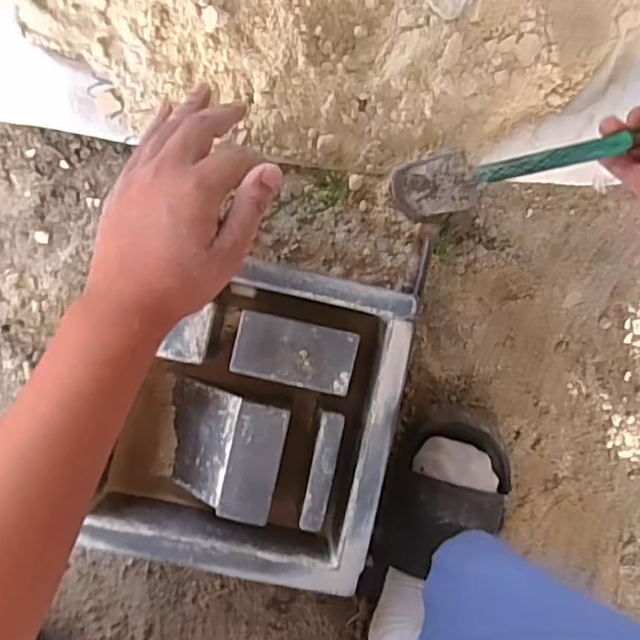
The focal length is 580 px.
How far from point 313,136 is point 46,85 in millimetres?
243

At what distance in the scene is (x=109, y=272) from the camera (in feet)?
1.134

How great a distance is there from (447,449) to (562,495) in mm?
161

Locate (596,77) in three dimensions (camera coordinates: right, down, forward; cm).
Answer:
(27.3, -23.8, 56.5)

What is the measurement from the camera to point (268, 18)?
0.520 meters

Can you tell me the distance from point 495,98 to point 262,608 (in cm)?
53.8

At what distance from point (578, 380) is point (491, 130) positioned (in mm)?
268

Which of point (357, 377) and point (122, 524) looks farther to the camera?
point (357, 377)

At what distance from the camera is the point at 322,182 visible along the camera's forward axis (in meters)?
0.559

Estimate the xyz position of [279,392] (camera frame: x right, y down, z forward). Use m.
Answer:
(-0.036, 0.065, 0.518)

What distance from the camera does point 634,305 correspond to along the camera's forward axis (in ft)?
1.956

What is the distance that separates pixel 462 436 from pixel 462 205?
21.5cm

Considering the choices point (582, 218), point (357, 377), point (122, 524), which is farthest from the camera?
point (582, 218)

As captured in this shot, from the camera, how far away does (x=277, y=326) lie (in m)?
0.447

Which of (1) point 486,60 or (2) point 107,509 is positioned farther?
(1) point 486,60

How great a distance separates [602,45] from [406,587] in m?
0.537

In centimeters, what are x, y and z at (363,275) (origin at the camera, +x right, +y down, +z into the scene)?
(4.4, -4.4, 56.8)

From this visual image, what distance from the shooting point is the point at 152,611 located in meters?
0.556

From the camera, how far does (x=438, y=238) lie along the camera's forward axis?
1.857ft

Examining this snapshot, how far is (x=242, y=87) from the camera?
1.739 feet

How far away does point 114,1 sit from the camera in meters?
0.520

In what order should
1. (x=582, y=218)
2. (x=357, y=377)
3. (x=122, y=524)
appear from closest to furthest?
(x=122, y=524), (x=357, y=377), (x=582, y=218)

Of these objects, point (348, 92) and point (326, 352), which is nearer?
point (326, 352)
